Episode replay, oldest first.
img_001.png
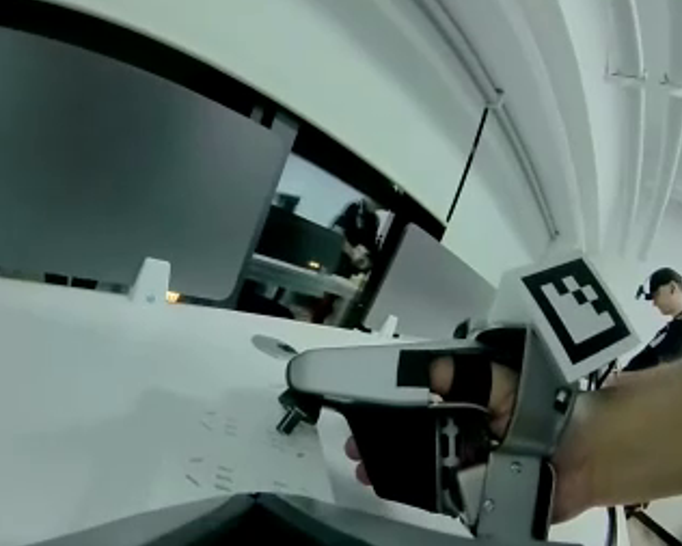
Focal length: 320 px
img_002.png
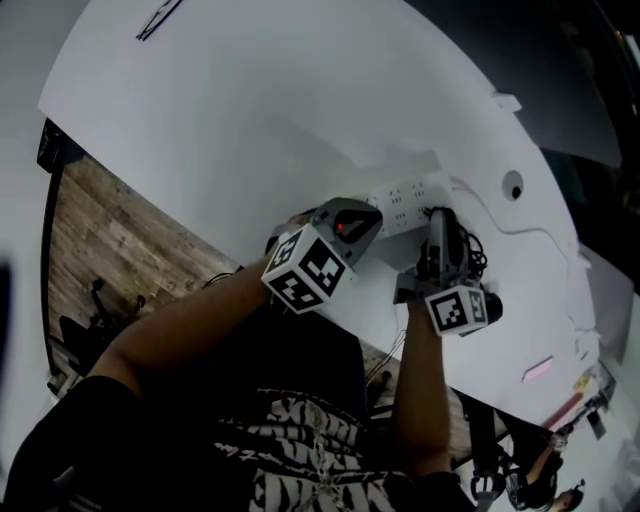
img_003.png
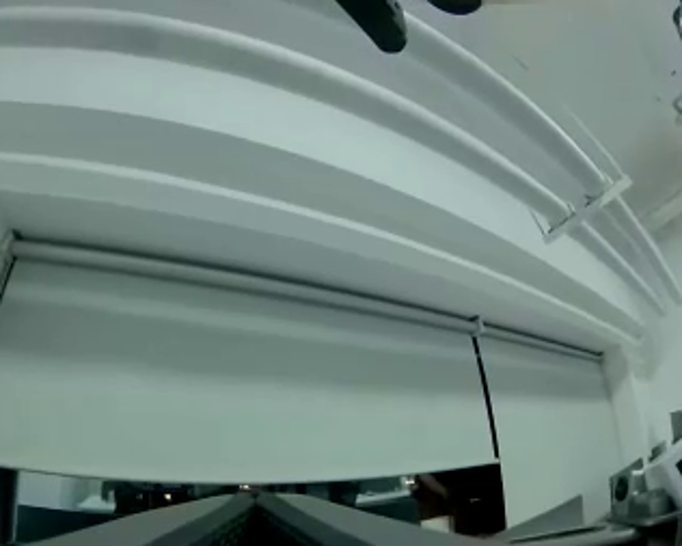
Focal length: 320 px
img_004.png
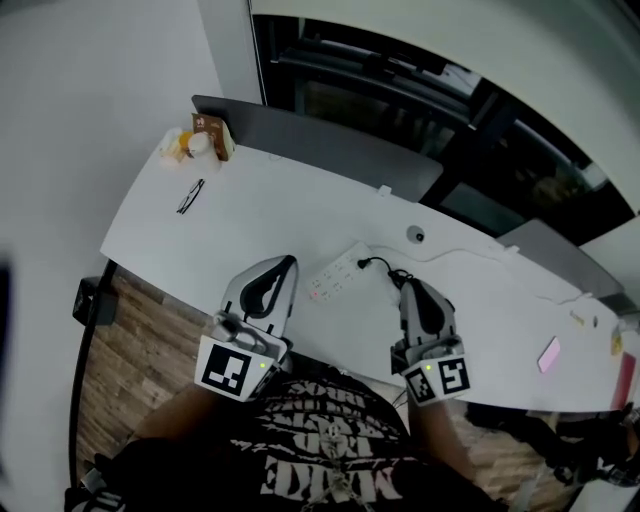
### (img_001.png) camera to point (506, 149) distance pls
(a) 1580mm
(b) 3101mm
(a)

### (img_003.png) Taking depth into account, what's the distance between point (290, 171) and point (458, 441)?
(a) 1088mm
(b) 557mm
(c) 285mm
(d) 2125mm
(a)

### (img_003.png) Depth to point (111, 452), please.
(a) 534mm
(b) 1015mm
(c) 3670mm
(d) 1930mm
(a)

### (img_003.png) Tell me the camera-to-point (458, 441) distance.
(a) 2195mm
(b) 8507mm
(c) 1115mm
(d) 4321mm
(c)

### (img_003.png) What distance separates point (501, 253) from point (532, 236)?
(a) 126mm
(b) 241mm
(b)

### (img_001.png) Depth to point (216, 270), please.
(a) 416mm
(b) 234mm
(a)

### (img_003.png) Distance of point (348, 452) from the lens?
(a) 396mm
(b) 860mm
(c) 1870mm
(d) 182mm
(b)

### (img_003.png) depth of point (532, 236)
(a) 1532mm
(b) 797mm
(a)

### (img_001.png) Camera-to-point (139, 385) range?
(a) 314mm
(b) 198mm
(b)

